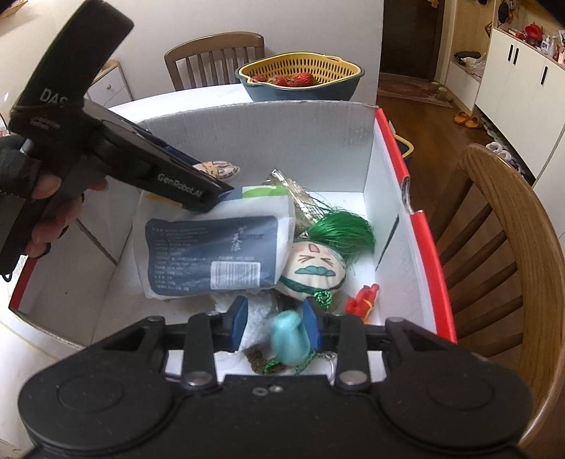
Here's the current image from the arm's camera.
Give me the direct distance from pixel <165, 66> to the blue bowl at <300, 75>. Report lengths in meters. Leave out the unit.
1.047
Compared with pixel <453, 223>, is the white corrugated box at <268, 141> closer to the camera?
Yes.
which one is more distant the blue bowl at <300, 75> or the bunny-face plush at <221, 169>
blue bowl
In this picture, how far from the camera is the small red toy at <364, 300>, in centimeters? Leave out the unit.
18.3
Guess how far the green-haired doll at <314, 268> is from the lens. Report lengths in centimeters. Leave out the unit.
17.1
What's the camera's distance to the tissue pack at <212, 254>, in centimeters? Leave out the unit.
17.0
